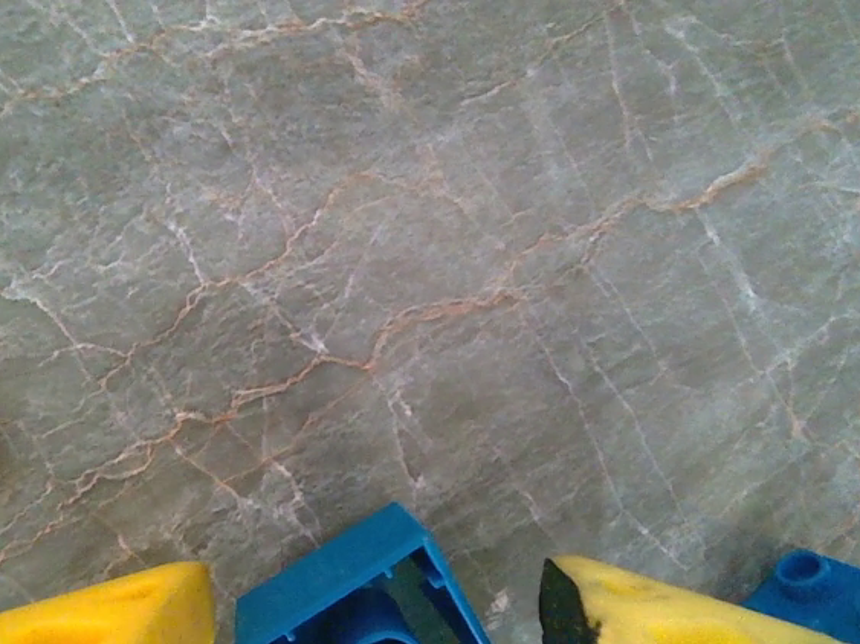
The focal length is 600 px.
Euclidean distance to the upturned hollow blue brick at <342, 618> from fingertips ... 0.007 meters.
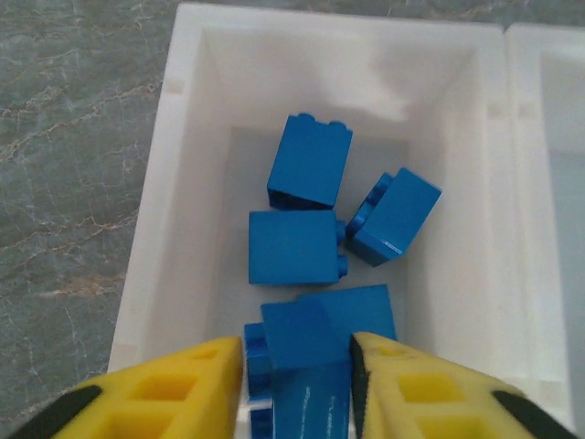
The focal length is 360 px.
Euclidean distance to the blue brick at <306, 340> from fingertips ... 0.005 meters.
